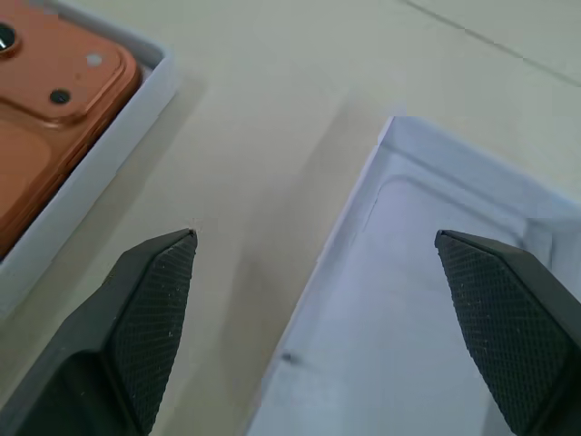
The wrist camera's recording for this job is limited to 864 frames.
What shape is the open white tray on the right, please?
Rectangular, with shallow sides

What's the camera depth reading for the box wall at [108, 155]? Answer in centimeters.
13.3

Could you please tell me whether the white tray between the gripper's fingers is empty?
Yes, the part of the tray that can be seen is empty.

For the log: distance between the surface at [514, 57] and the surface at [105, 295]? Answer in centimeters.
26.8

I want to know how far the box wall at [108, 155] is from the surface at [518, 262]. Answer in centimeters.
13.4

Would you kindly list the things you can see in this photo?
I can see an orange phone in a white box, an empty white tray or box lid, a pale tabletop and two dark gripper fingers.

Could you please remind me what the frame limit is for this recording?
The recording is limited to 864 frames.

